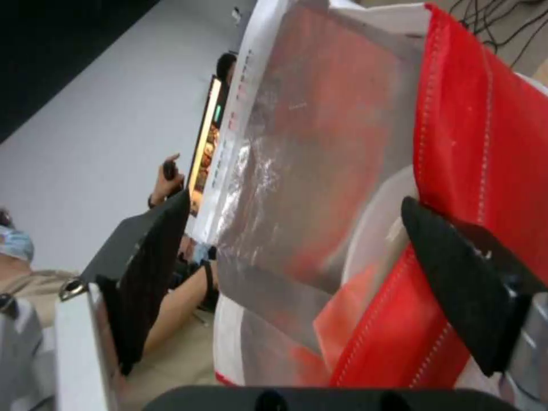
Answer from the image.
| sensor-to-point at <49, 32> distance | 3.69 m |
| the point at <501, 36> depth from viewpoint | 1.41 m |
| foreground pick, the point at <77, 54> vs the point at <45, 121> | The point at <45, 121> |
| more distant of the point at <228, 246> / the point at <62, 136> | The point at <62, 136> |
| measured distance the point at <77, 54> to the point at <62, 136> | 1.25 m |
| estimated 3D distance, the point at <49, 32> to the point at <45, 121> | 0.99 m |
